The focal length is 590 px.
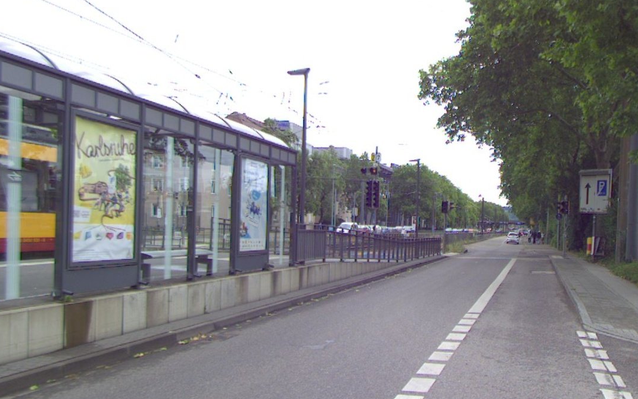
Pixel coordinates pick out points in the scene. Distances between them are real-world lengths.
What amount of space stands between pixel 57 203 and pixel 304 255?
7671mm

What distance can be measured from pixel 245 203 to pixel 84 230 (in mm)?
4237

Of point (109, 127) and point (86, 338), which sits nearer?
point (86, 338)

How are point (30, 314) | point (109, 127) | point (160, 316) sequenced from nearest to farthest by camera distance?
1. point (30, 314)
2. point (109, 127)
3. point (160, 316)

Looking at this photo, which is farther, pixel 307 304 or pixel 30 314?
pixel 307 304

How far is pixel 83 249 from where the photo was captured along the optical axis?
758 cm

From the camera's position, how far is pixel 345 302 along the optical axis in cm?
1146

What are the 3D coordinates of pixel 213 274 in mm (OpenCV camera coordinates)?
(-1790, 1263, 10233)

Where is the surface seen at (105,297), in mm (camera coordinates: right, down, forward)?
(-2707, 1218, 7716)

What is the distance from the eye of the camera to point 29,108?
29.8 ft

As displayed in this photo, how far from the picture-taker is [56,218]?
7.17 m

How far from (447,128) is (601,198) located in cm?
912

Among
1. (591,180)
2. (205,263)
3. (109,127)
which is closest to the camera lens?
(109,127)

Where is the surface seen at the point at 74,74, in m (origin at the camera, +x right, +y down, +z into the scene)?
(-2.87, -1.41, 7.31)

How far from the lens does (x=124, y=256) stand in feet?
27.1

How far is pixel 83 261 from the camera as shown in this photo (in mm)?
7529

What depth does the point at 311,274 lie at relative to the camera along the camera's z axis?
47.3 feet

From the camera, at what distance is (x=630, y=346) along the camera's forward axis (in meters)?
7.20

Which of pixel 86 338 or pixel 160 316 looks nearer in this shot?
pixel 86 338

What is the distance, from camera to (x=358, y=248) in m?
18.8

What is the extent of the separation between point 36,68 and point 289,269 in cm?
735

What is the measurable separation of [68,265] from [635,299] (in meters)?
10.3

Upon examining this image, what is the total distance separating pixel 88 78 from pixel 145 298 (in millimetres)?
2877
